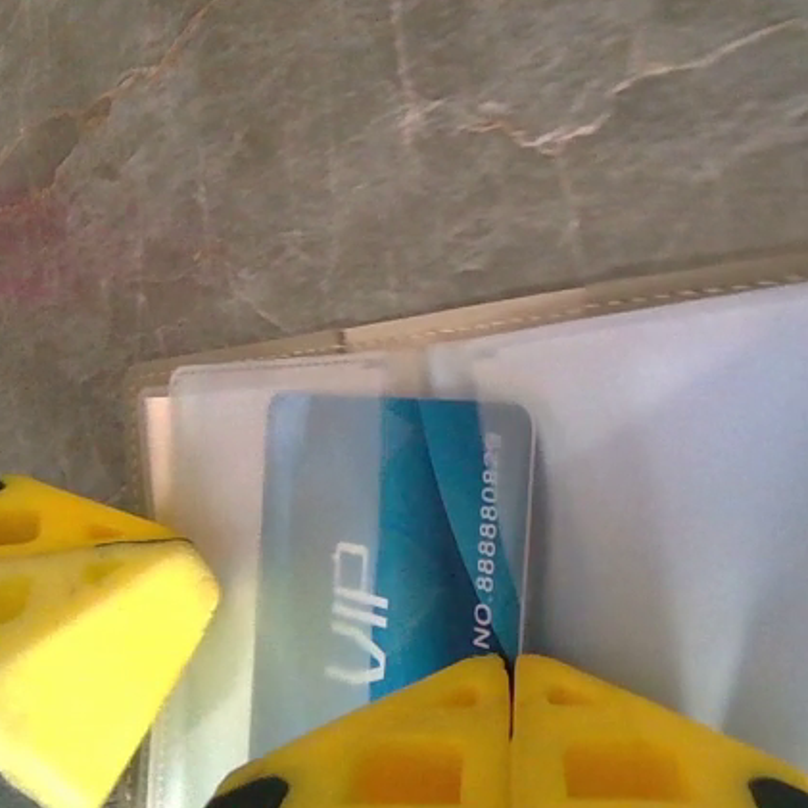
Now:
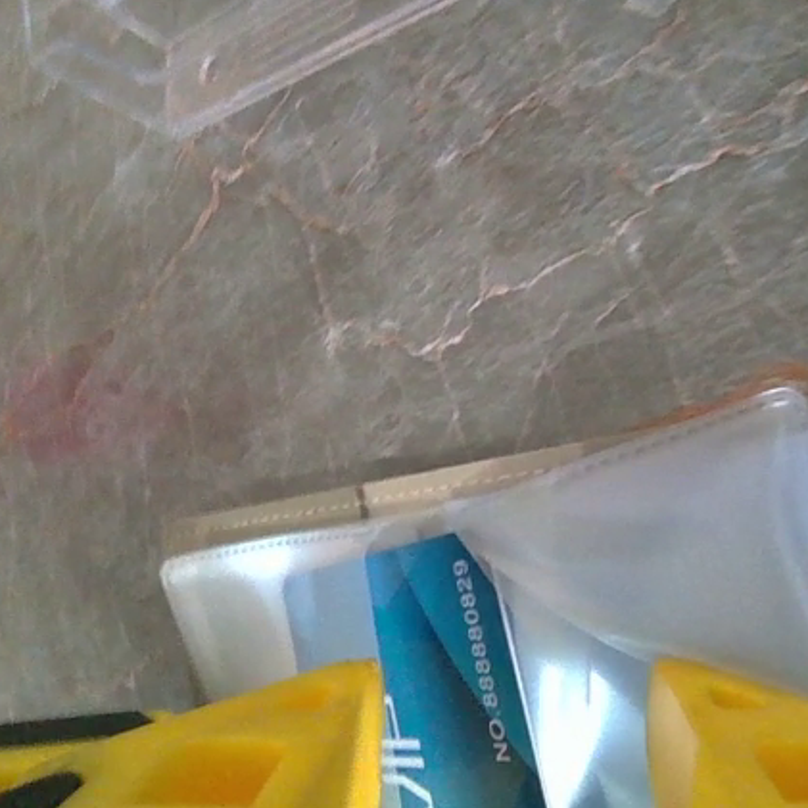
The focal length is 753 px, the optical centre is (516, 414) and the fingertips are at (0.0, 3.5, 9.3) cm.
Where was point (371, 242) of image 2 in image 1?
[481, 0]
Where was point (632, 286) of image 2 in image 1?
out of view
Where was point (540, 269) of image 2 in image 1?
[721, 44]
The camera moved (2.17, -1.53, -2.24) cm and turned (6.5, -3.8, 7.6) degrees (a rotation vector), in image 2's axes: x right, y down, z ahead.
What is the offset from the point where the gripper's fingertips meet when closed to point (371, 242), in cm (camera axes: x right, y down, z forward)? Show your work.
Same point in image 1: (481, 0)
Lens distortion: small
Without the rotation = (481, 0) rotated by (-6.5, 3.8, -7.6) degrees = (485, 110)
Shift in y = 110 - 242 = -132 px
Pixels from centre = 110 - 414 = -304 px
Depth = (focal length * move down - pixels from centre * move ahead) / shift = (753 * (-1.53) - (-304) * (-2.24)) / (-132) = (-1152.09 - 680.96) / (-132) = -1833.05 / (-132) = 13.9 cm
Right of the camera = (x - centre x) * depth / focal length = (371 - 516) * 13.9 / 753 = -2.7 cm
Down from the camera = (y - centre y) * depth / focal length = (242 - 414) * 13.9 / 753 = -3.2 cm
Offset = (right, down, depth) - fingertips = (-2.7, -3.2, 13.9) - (0.0, 3.5, 9.3) = (-2.7, -6.7, 4.6) cm
Is that point where the fingertips would close? no
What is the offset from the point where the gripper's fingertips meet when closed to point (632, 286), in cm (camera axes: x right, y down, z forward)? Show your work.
Same point in image 1: out of view, so can't triangulate
Estimated depth ~ 10.6 cm
Right of the camera = (x - centre x) * depth / focal length = (632 - 516) * 10.6 / 753 = 1.6 cm
Down from the camera = (y - centre y) * depth / focal length = (286 - 414) * 10.6 / 753 = -1.8 cm
Offset = (right, down, depth) - fingertips = (1.6, -1.8, 10.6) - (0.0, 3.5, 9.3) = (1.6, -5.3, 1.3) cm
Is that point where the fingertips would close? no
